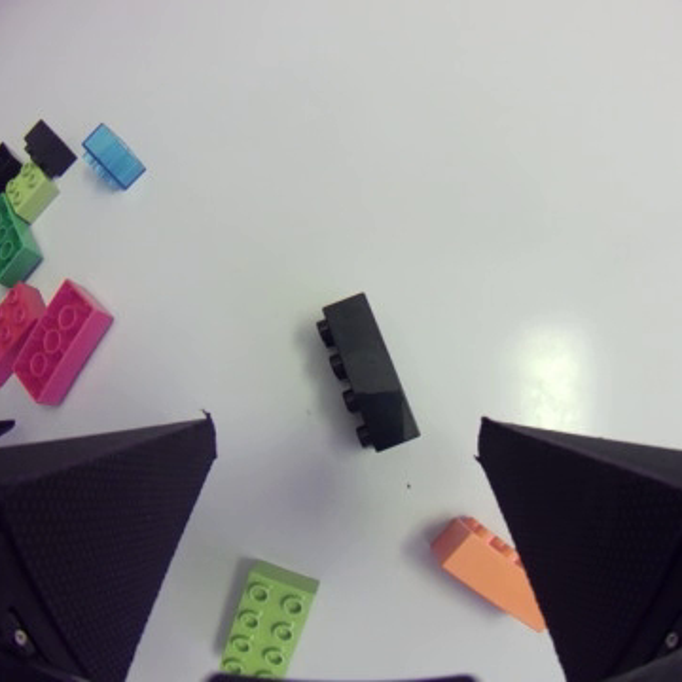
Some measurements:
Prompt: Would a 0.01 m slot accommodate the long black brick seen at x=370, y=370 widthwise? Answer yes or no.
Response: No

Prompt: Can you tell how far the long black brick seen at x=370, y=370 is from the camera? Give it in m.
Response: The long black brick seen at x=370, y=370 sits about 0.171 m away.

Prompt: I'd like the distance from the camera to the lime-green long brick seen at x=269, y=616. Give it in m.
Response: Its depth is about 0.158 m.

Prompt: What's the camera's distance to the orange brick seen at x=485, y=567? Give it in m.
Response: Its depth is about 0.149 m.

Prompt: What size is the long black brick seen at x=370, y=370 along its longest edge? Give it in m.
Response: Somewhere around 0.062 m.

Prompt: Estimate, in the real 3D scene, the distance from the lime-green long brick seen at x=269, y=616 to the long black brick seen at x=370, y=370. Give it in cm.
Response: I get 12.2 cm.

